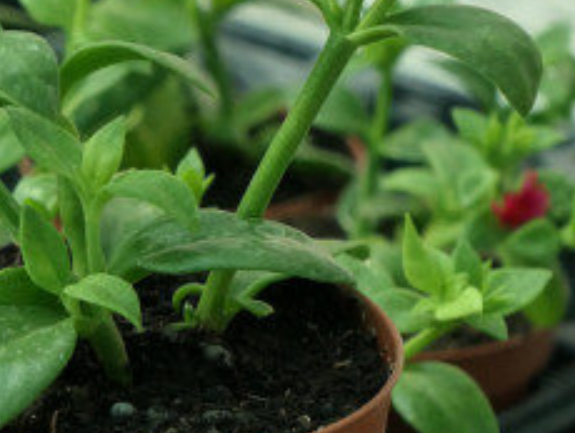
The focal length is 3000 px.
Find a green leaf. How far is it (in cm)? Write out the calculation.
Location: (226, 249)
Opposite edges: (121, 246), (346, 271)
Apparent size = √((346 − 121)² + (271 − 246)²) = 226 px
Real size ≈ 4.6 cm
Distance = focal length × real size ÷ apparent size = 3000 × 4.6 ÷ 226 = 61.1 cm
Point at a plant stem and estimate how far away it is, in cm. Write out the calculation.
Location: (278, 161)
Opposite edges: (201, 324), (341, 36)
Apparent size = √((341 − 201)² + (324 − 36)²) = 320 px
Real size ≈ 6.7 cm
Distance = focal length × real size ÷ apparent size = 3000 × 6.7 ÷ 320 = 62.8 cm
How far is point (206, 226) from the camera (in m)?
0.621
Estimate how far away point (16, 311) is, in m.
0.613
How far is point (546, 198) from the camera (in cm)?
77.3
